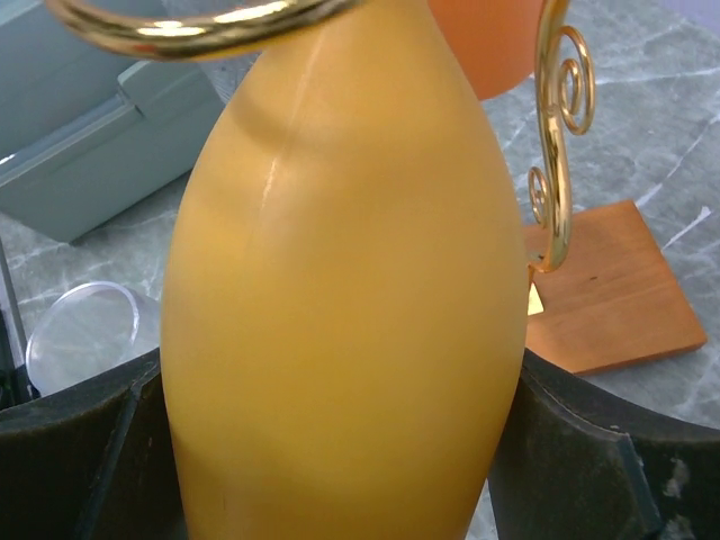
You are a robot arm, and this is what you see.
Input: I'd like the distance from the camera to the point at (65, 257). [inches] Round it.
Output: The depth is 20 in.
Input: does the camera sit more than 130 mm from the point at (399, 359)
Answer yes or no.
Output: no
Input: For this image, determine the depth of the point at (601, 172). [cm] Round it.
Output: The camera is 41 cm from the point at (601, 172).
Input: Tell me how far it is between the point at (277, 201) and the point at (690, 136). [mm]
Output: approx 464 mm
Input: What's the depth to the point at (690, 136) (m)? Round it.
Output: It's roughly 0.41 m from the lens.
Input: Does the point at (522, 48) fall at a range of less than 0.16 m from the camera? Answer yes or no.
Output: no
